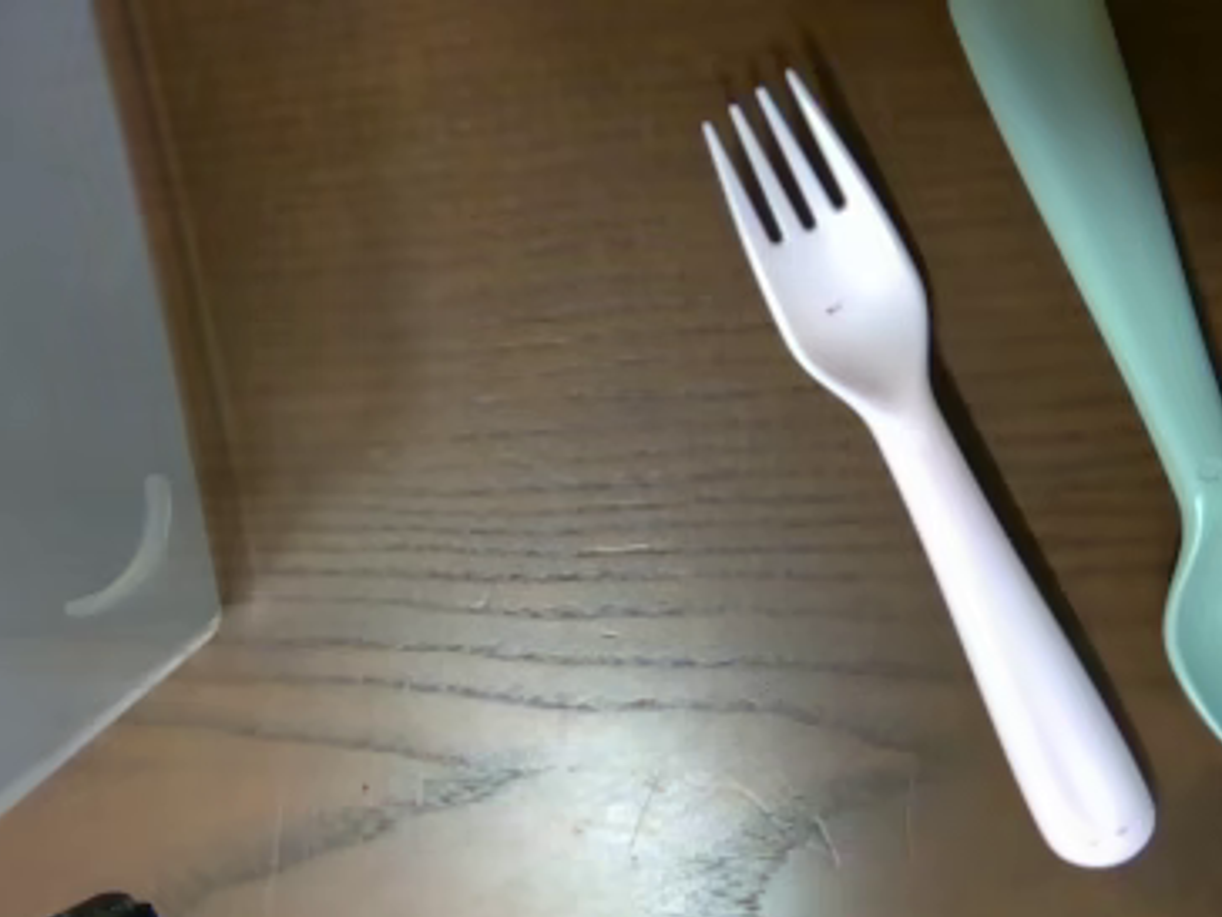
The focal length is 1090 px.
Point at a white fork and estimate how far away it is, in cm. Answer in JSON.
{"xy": [830, 267], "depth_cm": 19.0}
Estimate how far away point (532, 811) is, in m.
0.237
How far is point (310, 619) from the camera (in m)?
0.229
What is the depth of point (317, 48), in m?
0.194
